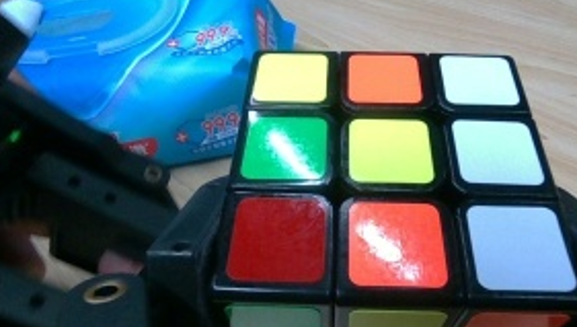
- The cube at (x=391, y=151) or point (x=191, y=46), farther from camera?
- Comparing how far the cube at (x=391, y=151) and point (x=191, y=46) are from the camera, the farther is point (x=191, y=46).
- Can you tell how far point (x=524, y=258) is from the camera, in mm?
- The z-distance from the camera to point (x=524, y=258) is 58 mm.
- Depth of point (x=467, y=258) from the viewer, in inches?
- From the lens, point (x=467, y=258) is about 2.3 in away.
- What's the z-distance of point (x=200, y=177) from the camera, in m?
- The depth of point (x=200, y=177) is 0.266 m.
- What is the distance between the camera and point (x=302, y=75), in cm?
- Seen from the camera, point (x=302, y=75) lies at a depth of 8.2 cm.
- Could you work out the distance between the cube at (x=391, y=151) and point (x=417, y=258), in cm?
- Point (x=417, y=258) lies at a distance from the cube at (x=391, y=151) of about 1.9 cm.
